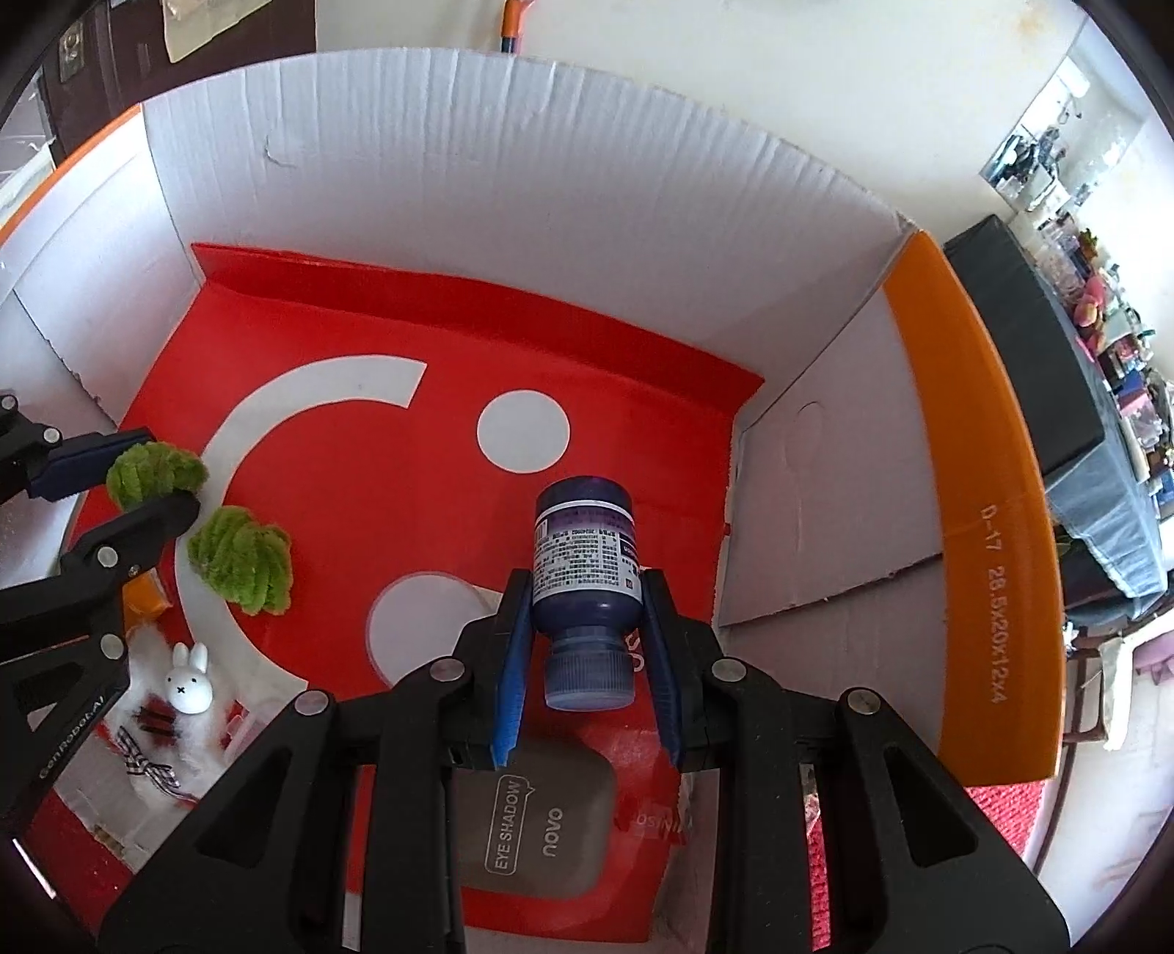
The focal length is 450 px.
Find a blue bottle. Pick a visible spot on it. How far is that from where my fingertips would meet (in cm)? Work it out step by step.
Where the fingertips would meet: at (587, 592), depth ≈ 12.9 cm
Blue bottle: at (588, 604), depth ≈ 9.7 cm
Forward = object depth − fingertip depth = 9.7 − 12.9 = -3.2 cm
Right of the fingertips ≈ 0.0 cm
Down from the fingertips ≈ -0.6 cm
Distance = √(forward² + right² + down²) = √((-3.2)² + 0.0² + (-0.6)²) = 3.3 cm
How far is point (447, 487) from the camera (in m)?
0.149
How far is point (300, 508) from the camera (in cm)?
13.3
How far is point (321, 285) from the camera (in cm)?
15.6
